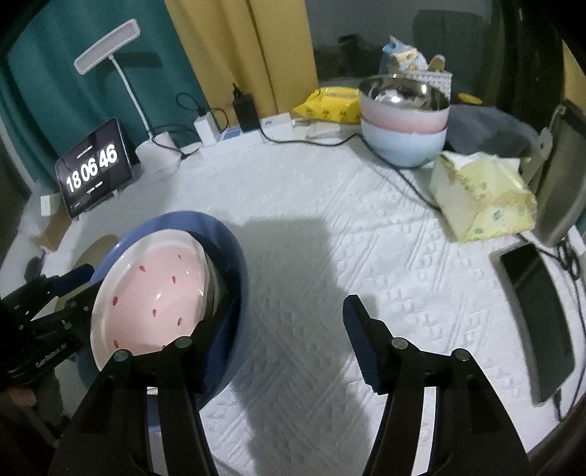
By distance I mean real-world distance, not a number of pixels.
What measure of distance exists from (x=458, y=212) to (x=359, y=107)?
9.32 inches

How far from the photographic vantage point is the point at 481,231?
0.156 m

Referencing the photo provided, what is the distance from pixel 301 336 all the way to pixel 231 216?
0.567 ft

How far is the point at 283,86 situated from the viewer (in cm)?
35.9

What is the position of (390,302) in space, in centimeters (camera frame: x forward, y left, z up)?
(16.6, -8.1, -5.2)

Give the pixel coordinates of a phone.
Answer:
(538, 314)

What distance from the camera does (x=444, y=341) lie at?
0.132m

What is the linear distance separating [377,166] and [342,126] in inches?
4.33

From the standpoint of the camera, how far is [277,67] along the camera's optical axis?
32.2cm

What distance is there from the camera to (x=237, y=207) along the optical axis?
285 millimetres

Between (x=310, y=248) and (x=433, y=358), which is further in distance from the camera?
(x=310, y=248)

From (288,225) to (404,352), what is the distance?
19.2 cm

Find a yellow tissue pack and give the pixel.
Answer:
[483,197]

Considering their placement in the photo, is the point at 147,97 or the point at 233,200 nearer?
the point at 233,200

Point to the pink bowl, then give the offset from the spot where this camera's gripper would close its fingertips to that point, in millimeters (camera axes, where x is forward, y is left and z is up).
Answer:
[153,289], offset (38, 121, -8)

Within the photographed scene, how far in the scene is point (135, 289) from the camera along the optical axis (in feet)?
0.515

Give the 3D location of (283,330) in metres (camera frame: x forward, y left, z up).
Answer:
(0.172, 0.006, -0.074)

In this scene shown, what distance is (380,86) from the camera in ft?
0.766

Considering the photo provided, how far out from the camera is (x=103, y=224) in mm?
350

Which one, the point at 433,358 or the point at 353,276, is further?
the point at 353,276
